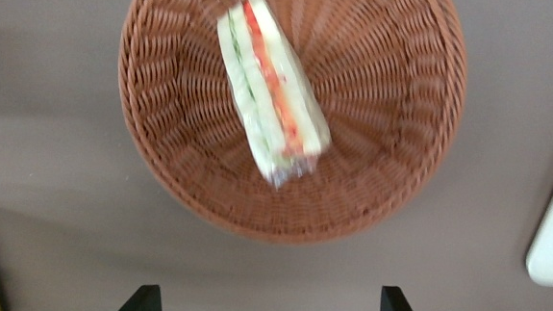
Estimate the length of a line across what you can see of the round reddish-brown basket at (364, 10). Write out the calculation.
True size ≈ 28.9 cm
Edge pixels: (120, 89), (465, 89)
Apparent size = 465 − 120 = 345 px
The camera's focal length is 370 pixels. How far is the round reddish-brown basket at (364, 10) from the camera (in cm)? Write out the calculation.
Distance = focal length × true size / apparent size = 370 × 28.9 / 345 = 31.0 cm
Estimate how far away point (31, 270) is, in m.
0.459
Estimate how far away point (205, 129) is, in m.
0.373
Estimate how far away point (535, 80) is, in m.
0.367
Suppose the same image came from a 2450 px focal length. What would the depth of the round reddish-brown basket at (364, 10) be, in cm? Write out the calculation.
Distance = focal length × true size / apparent size = 2450 × 28.9 / 345 = 205.2 cm
